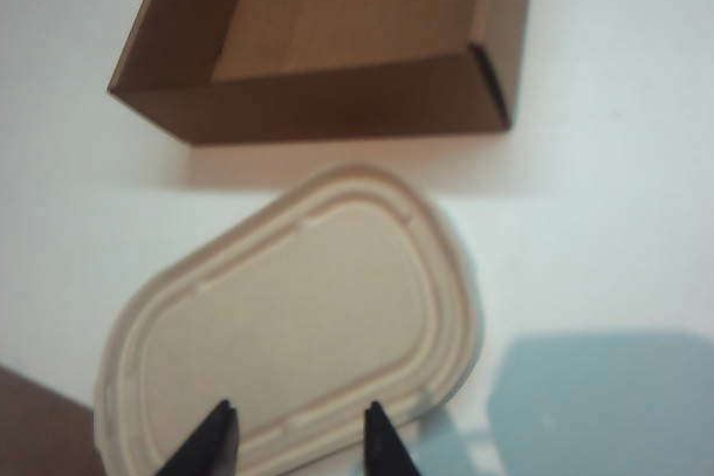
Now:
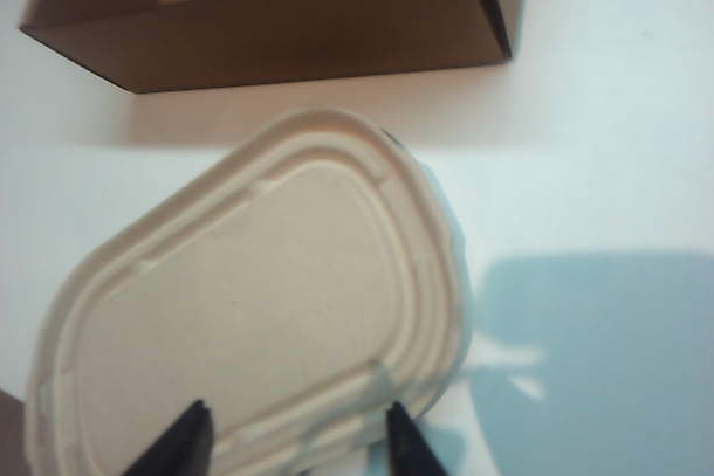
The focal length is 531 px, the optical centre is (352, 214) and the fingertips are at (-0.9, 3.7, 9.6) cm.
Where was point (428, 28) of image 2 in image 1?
[446, 105]
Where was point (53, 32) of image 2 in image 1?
[134, 96]
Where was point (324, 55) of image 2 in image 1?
[360, 120]
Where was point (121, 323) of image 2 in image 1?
[180, 334]
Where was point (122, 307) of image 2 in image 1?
[181, 320]
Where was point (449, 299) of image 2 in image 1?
[465, 313]
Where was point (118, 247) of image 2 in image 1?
[178, 271]
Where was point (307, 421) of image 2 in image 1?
[348, 410]
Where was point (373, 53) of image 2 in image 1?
[400, 120]
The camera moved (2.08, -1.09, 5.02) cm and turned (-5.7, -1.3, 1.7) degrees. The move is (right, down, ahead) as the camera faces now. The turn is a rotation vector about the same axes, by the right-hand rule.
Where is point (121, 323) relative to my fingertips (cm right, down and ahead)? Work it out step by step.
Same point in image 1: (180, 334)
Lens distortion: small
Corrected for the turn = (180, 334) rotated by (5.7, 1.3, -1.7) degrees = (199, 284)
Disparity in x = 199 − 121 = 78 px
Pixels from centre = 199 − 352 = -153 px
Depth = (focal length × move right − pixels from centre × move ahead) / disparity = (531 × 2.08 − (-153) × 5.02) / 78 = (1104.48 − (-768.06)) / 78 = 1872.54 / 78 = 24.0 cm
Right of the camera = (x − centre x) × depth / focal length = (121 − 352) × 24.0 / 531 = -10.4 cm
Down from the camera = (y − centre y) × depth / focal length = (323 − 214) × 24.0 / 531 = 4.9 cm
Offset = (right, down, depth) − fingertips = (-10.4, 4.9, 24.0) − (-0.9, 3.7, 9.6) = (-9.5, 1.2, 14.4) cm
If I closed now, would that point be between the fingertips? no
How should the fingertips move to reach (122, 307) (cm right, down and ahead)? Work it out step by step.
Same point in image 1: (181, 320)
Lens distortion: small
Corrected for the turn = (181, 320) rotated by (5.7, 1.3, -1.7) degrees = (199, 270)
Disparity in x = 199 − 122 = 77 px
Pixels from centre = 199 − 352 = -153 px
Depth = (focal length × move right − pixels from centre × move ahead) / disparity = (531 × 2.08 − (-153) × 5.02) / 77 = (1104.48 − (-768.06)) / 77 = 1872.54 / 77 = 24.3 cm
Right of the camera = (x − centre x) × depth / focal length = (122 − 352) × 24.3 / 531 = -10.5 cm
Down from the camera = (y − centre y) × depth / focal length = (307 − 214) × 24.3 / 531 = 4.3 cm
Offset = (right, down, depth) − fingertips = (-10.5, 4.3, 24.3) − (-0.9, 3.7, 9.6) = (-9.6, 0.6, 14.7) cm
If I closed now, would that point be between the fingertips? no
